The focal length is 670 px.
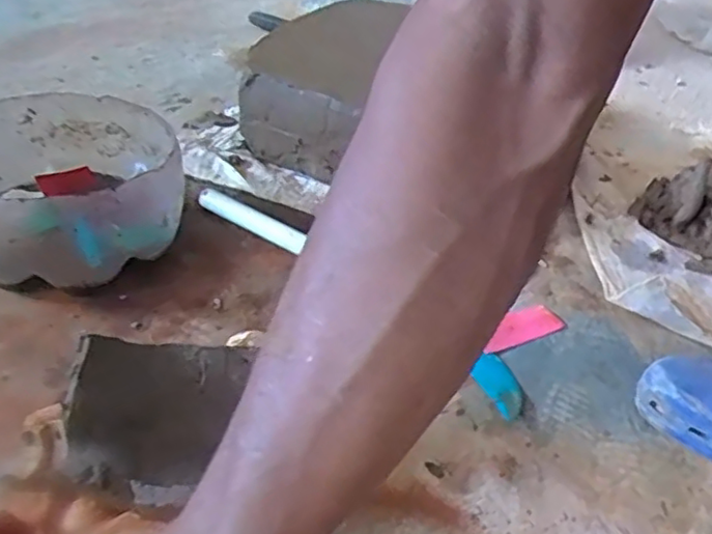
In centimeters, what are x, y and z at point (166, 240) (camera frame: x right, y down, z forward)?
(-20.9, -3.0, 74.7)

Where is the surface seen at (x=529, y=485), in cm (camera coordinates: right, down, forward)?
(15.0, 18.9, 57.4)

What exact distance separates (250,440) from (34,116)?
0.716 meters

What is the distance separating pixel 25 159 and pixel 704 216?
2.887 ft

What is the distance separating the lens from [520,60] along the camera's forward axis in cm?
22.9

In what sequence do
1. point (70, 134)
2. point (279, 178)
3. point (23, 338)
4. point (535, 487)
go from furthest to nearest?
point (279, 178)
point (70, 134)
point (23, 338)
point (535, 487)

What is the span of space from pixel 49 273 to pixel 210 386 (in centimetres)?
25.8

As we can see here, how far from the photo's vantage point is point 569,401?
647mm

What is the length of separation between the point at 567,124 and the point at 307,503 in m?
0.161

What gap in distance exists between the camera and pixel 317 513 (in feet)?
0.776

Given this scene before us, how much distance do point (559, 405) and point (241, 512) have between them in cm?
47.7

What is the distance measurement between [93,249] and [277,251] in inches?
8.38

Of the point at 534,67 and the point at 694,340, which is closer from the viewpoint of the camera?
the point at 534,67

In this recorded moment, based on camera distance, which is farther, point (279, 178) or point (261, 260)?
point (279, 178)

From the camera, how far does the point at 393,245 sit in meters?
0.230

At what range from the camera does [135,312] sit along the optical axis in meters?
0.699

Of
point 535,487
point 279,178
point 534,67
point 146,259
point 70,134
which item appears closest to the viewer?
point 534,67

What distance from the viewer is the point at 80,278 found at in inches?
27.35

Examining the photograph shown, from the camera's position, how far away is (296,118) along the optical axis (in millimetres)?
890

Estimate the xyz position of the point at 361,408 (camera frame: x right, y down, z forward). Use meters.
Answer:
(0.002, 0.049, 0.235)

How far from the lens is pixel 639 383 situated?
2.109 feet

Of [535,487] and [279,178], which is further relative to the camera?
[279,178]

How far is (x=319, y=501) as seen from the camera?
236mm
